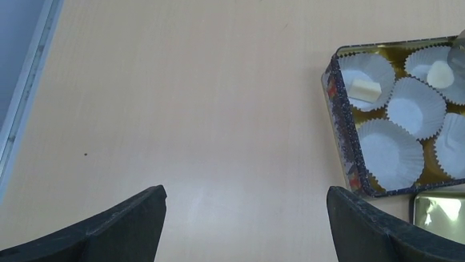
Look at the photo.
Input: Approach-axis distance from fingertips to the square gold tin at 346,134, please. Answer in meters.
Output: 0.153 meters.
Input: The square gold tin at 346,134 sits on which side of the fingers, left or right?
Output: Right!
